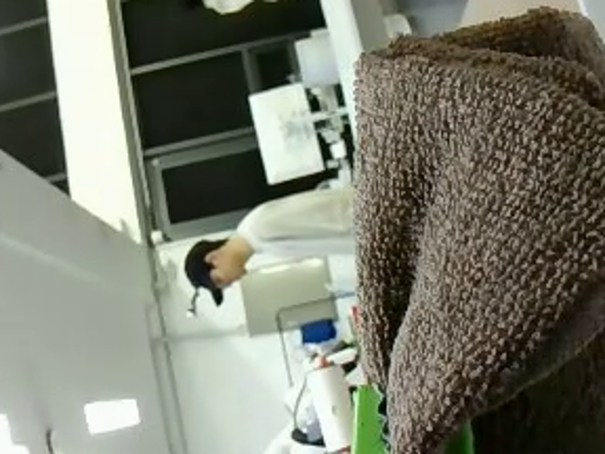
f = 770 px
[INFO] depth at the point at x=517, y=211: 113 millimetres.
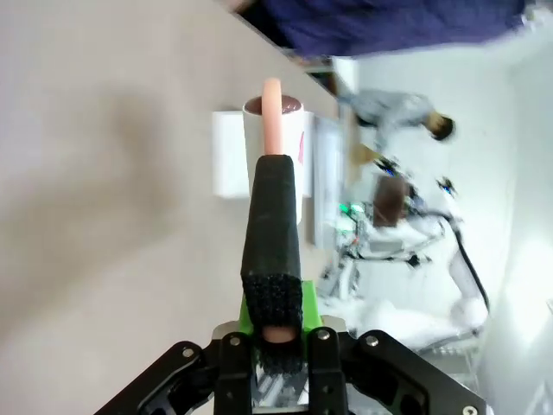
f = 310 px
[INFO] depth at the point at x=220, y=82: 350 millimetres.
